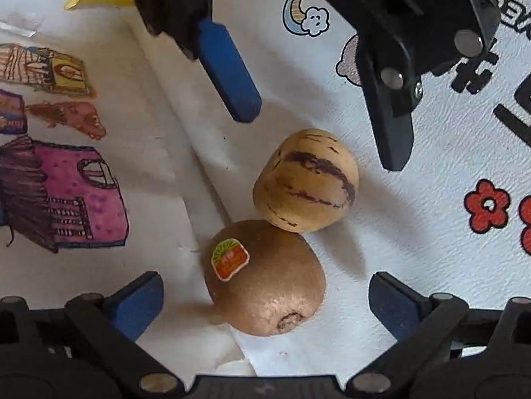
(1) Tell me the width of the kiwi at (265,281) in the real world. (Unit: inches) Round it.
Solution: 2 inches
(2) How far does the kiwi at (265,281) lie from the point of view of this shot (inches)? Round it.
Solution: 6 inches
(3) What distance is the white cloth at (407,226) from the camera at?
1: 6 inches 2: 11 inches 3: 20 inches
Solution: 1
